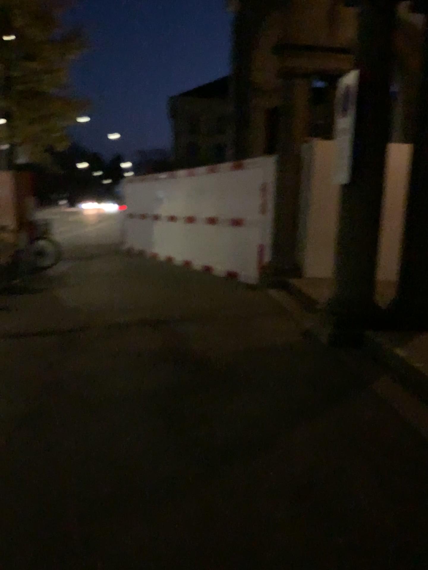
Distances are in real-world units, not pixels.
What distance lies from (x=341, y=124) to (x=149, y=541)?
12.7 ft

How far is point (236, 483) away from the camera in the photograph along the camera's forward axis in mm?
2359

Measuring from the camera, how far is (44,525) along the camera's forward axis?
2033 millimetres

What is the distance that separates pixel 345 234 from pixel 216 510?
10.3ft

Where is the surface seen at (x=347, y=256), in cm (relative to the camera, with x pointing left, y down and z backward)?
(-130, -22, -465)

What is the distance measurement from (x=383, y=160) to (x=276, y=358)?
214 cm

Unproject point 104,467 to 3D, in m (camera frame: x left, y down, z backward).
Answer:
(0.56, 0.97, -2.48)

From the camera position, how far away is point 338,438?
9.31 feet

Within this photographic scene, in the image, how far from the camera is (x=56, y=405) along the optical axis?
326 centimetres

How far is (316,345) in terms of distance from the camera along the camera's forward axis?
15.3 feet

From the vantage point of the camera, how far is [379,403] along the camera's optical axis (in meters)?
3.36

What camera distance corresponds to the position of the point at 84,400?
3.34 meters

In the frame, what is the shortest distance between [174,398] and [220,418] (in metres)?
0.45

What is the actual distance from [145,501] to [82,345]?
2650 mm

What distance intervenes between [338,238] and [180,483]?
9.95 ft

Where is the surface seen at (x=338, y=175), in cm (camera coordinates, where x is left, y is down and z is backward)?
(-120, -98, -460)

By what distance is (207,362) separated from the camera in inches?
164

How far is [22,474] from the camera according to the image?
7.91 ft
